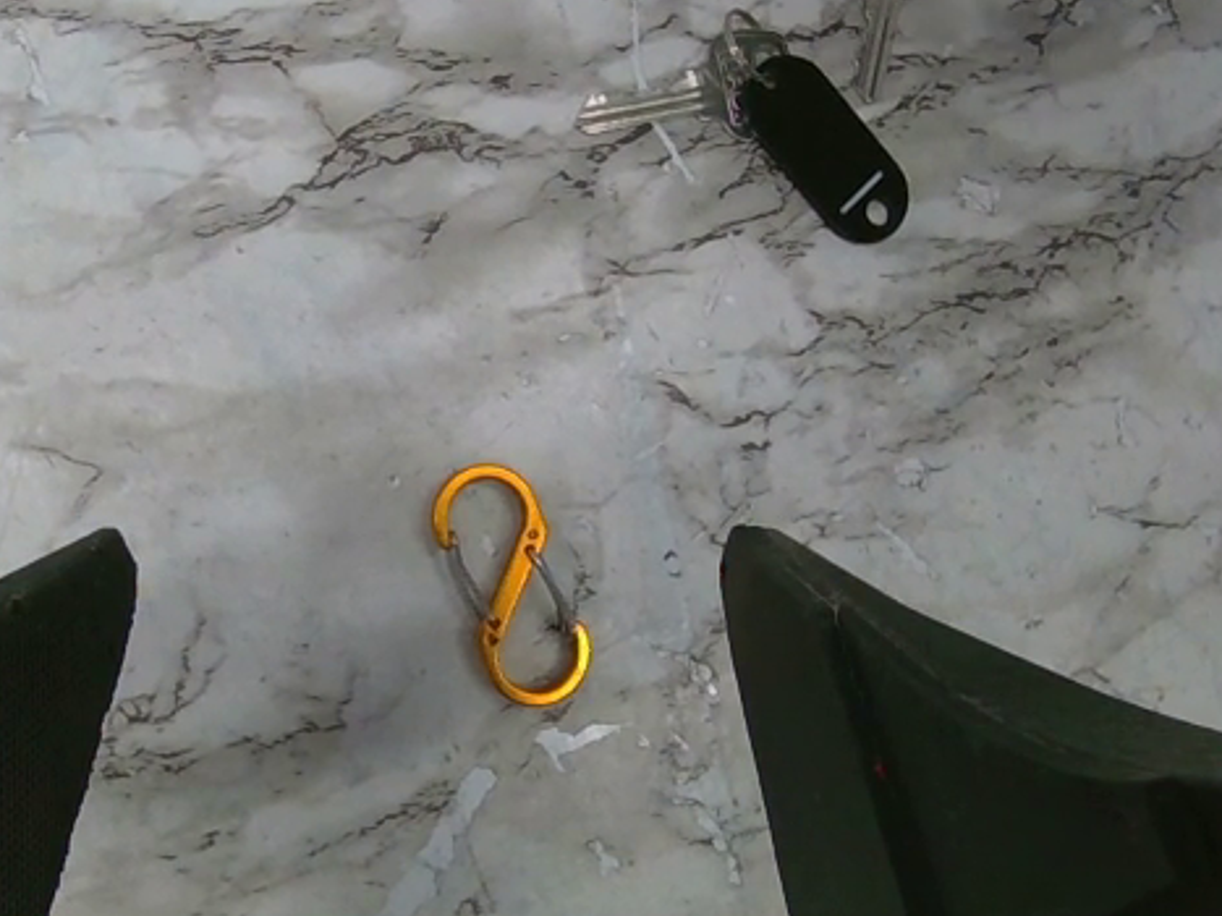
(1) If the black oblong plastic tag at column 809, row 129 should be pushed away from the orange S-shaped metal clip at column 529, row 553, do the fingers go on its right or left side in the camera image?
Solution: Left
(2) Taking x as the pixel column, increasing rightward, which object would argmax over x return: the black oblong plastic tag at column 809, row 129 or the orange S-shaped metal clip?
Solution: The black oblong plastic tag
